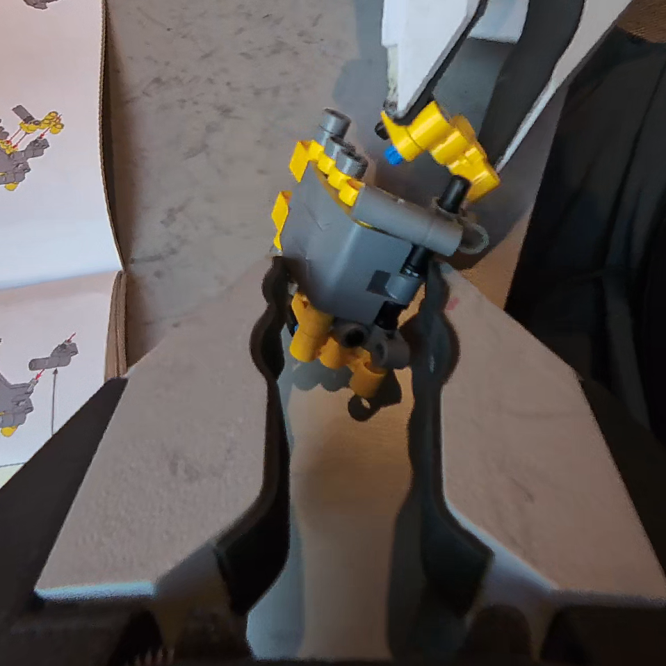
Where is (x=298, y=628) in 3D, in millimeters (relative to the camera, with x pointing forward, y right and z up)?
(139, -8, -72)

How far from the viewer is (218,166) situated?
0.18 m

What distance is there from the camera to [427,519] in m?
0.08

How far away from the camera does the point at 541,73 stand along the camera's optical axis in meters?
0.13

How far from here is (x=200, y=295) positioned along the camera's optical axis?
0.17 meters

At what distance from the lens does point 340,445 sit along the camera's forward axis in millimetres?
152

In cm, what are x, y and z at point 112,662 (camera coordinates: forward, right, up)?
(5.9, -2.2, -3.3)

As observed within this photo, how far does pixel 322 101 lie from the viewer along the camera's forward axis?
0.616ft

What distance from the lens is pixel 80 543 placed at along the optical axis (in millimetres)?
70

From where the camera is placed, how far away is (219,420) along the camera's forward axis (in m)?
0.09

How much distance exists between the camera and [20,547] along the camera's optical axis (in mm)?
70
